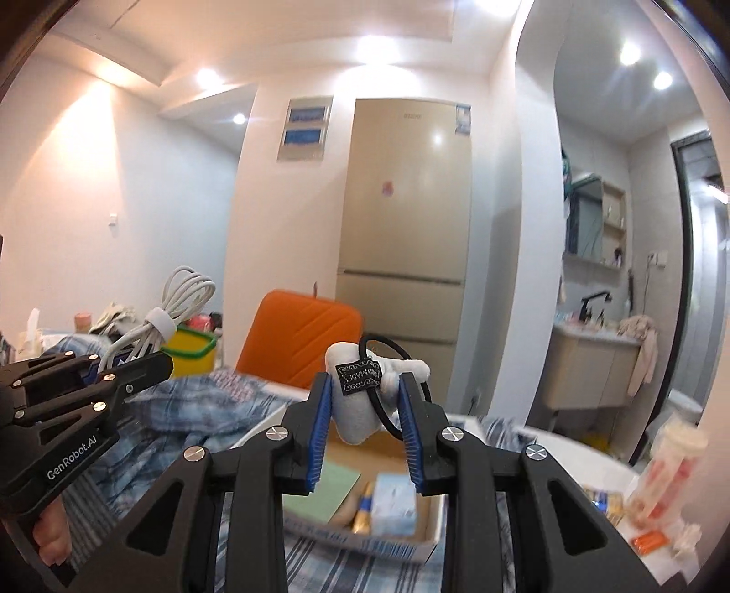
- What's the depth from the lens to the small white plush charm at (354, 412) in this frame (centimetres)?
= 11.3
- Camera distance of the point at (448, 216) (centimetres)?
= 103.7
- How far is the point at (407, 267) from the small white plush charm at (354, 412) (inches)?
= 39.6
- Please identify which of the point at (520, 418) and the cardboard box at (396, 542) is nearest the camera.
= cardboard box at (396, 542)
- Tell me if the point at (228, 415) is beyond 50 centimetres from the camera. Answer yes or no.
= no
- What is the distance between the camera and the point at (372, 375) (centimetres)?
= 11.6
